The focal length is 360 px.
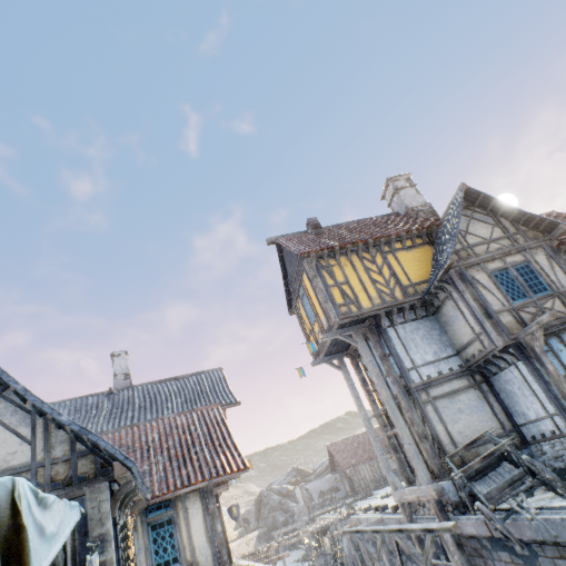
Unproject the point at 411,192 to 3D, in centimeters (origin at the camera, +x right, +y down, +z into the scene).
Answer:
(680, -468, 1909)

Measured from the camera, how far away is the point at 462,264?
1266 centimetres

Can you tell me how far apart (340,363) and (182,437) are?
23.9ft

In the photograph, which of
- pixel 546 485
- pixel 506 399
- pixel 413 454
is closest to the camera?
pixel 546 485

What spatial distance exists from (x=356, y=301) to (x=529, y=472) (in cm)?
720

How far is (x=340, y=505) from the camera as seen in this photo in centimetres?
3443

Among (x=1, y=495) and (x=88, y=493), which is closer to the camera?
(x=1, y=495)

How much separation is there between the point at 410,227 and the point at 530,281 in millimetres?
5153

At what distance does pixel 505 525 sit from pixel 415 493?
3.74m

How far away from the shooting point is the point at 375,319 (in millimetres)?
13798

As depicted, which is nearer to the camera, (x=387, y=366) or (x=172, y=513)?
(x=172, y=513)

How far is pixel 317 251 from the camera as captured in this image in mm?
14248

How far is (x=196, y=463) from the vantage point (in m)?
11.4

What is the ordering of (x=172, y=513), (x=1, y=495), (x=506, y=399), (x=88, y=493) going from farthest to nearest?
(x=506, y=399) → (x=172, y=513) → (x=88, y=493) → (x=1, y=495)

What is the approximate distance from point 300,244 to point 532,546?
12350 mm

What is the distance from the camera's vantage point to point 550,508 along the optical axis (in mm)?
7362

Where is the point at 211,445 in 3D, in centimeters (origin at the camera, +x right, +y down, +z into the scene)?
(-253, 581, 1231)

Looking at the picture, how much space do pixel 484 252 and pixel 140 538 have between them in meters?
14.5

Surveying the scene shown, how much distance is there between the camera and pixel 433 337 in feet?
44.7

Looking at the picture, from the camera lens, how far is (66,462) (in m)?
6.50

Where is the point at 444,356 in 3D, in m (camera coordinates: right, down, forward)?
(6.07, 2.79, 13.19)

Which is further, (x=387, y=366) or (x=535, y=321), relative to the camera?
(x=387, y=366)

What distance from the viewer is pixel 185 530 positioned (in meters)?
10.1
